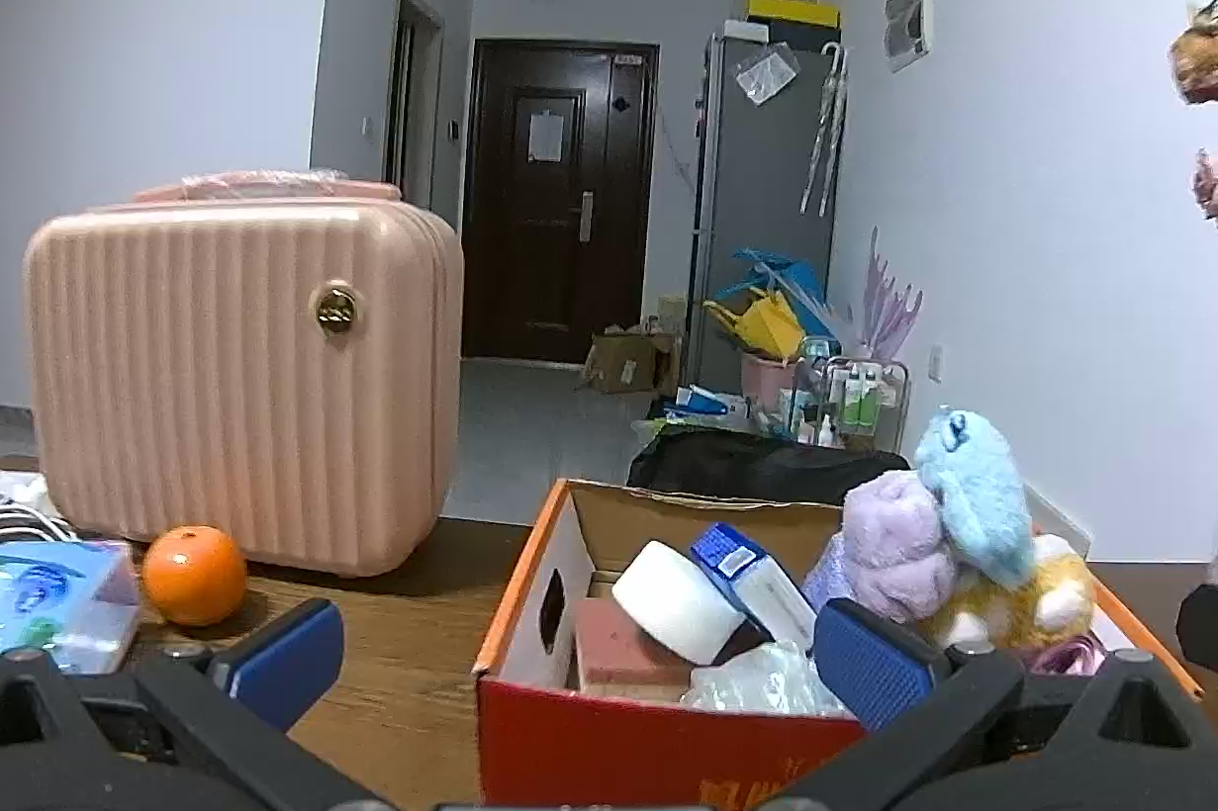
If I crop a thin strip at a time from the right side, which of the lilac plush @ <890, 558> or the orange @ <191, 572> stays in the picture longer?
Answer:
The orange.
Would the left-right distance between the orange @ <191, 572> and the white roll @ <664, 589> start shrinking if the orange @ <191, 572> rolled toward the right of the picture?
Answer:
Yes.
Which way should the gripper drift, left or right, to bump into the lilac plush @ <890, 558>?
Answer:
Right.
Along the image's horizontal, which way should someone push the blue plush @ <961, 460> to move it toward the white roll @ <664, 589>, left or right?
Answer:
Left.
